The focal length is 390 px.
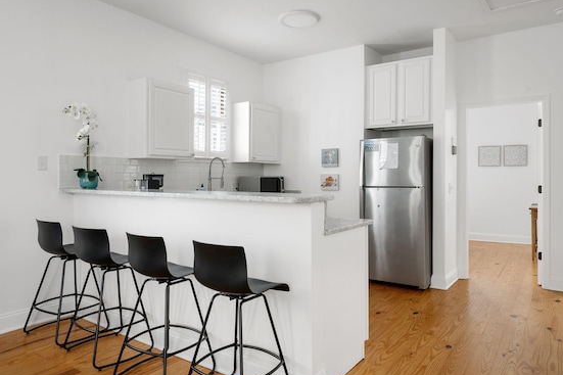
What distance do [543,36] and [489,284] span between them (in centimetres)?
280

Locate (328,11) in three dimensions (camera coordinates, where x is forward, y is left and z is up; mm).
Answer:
(3886, -474, 1769)

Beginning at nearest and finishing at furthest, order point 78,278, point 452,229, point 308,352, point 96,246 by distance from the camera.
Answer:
1. point 308,352
2. point 96,246
3. point 78,278
4. point 452,229

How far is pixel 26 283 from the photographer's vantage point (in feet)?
10.8

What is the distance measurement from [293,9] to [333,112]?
1.59m

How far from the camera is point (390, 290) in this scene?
4.32 m

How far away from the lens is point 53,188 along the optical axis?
344 cm

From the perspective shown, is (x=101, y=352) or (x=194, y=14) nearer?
(x=101, y=352)

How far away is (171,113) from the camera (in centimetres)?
407

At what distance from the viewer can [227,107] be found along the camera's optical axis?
512cm

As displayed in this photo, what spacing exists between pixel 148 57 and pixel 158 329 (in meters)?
2.81

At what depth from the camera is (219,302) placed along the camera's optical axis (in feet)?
8.25

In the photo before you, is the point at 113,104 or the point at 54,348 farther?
the point at 113,104

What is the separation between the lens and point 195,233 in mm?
2628

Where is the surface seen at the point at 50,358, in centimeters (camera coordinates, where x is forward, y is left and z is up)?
(273, 156, -116)

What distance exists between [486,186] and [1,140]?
718 centimetres

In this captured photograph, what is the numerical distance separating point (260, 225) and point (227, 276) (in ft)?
1.34

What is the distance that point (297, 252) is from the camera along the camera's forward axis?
2.14 m

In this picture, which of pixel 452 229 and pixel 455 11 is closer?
pixel 455 11

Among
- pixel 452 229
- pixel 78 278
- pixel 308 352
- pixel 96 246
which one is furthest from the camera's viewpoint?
pixel 452 229

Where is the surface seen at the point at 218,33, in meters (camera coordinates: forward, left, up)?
(4.51, 0.73, 1.78)

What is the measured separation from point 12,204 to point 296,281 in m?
2.49

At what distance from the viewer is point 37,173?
10.9ft
